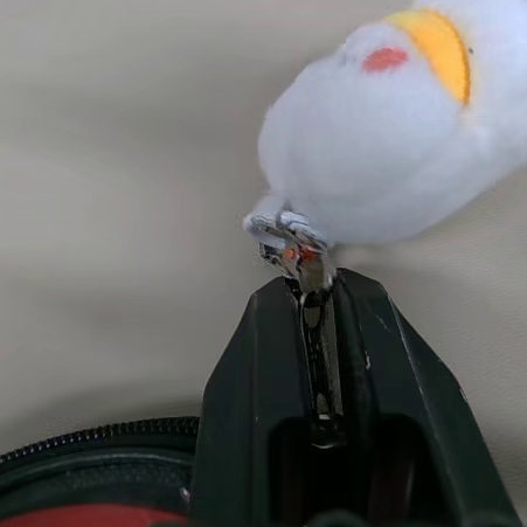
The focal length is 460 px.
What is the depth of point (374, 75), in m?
0.079
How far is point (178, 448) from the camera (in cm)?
8.7
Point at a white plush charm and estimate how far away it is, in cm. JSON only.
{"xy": [443, 96], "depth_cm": 8.0}
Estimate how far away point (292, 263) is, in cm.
9.1
